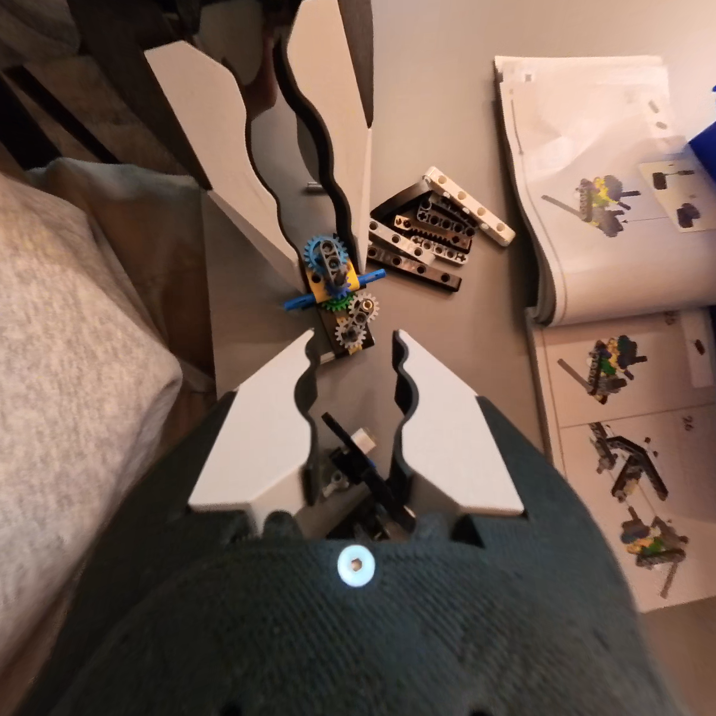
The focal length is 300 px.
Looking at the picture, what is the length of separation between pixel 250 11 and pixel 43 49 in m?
0.159

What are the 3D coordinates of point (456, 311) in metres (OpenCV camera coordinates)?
(0.064, -0.030, 0.195)

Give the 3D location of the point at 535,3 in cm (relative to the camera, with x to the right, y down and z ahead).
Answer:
(12.6, -25.1, 21.3)

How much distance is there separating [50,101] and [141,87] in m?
0.658

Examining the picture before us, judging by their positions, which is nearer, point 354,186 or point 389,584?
point 389,584

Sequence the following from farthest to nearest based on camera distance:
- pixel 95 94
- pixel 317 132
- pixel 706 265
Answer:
1. pixel 95 94
2. pixel 706 265
3. pixel 317 132

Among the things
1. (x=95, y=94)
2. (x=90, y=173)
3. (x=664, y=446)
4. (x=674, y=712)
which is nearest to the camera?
(x=674, y=712)

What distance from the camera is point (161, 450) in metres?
0.194

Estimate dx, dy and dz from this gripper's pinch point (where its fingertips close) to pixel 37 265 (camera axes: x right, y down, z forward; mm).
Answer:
(-141, -26, -21)

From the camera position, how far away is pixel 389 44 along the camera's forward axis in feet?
0.664

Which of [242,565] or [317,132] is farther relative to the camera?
[317,132]

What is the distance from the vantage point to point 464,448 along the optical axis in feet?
0.246

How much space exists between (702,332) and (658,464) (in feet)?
0.309

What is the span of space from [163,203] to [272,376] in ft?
0.733

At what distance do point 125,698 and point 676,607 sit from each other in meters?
0.305

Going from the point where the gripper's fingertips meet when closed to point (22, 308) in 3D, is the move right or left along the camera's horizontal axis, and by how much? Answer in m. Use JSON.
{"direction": "left", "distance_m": 0.140}

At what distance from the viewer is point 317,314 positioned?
188 mm

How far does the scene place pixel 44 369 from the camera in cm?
12.7

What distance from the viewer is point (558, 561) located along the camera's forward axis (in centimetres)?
5.4

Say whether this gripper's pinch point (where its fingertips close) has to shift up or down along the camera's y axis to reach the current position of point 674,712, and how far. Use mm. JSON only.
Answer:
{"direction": "down", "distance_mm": 61}

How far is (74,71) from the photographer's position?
85.0 centimetres

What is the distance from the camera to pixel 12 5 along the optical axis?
14.7 centimetres

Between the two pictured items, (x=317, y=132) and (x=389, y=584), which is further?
(x=317, y=132)

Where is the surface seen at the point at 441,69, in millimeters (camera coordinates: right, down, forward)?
(57, -196, 204)

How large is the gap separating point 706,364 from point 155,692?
12.15 inches

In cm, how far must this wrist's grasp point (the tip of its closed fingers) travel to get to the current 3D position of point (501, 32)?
24.1

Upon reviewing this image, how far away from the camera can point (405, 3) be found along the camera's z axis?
8.06 inches
